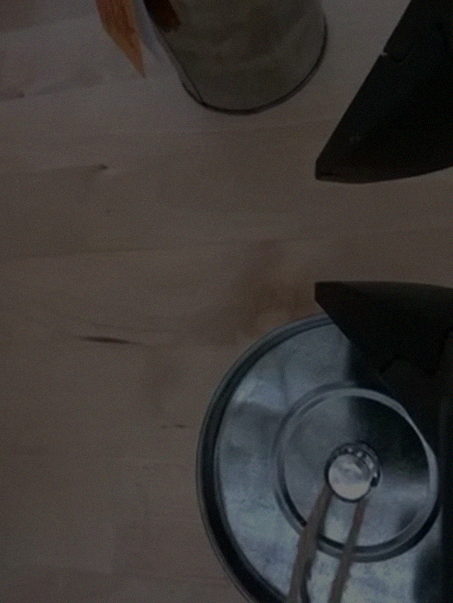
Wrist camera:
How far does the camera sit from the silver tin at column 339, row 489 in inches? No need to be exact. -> around 5 inches
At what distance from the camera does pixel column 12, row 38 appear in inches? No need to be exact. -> around 12 inches
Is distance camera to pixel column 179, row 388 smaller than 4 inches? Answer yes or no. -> no
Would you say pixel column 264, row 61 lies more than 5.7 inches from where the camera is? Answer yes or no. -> yes
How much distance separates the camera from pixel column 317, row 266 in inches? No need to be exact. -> around 9 inches
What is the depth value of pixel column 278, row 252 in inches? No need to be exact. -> around 9 inches
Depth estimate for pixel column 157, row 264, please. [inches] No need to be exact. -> around 10 inches
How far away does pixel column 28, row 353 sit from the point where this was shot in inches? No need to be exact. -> around 10 inches
